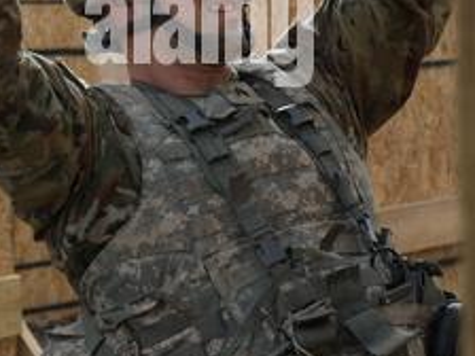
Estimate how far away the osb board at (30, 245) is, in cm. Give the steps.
Endpoints: (17, 218), (18, 265)
True size ~ 25.6 cm
Apparent size = sqrt((18 - 17)**2 + (265 - 218)**2) = 47 px
Focal length ~ 1370 px
Distance = focal length * true size / apparent size = 1370 * 25.6 / 47 = 746.2 cm
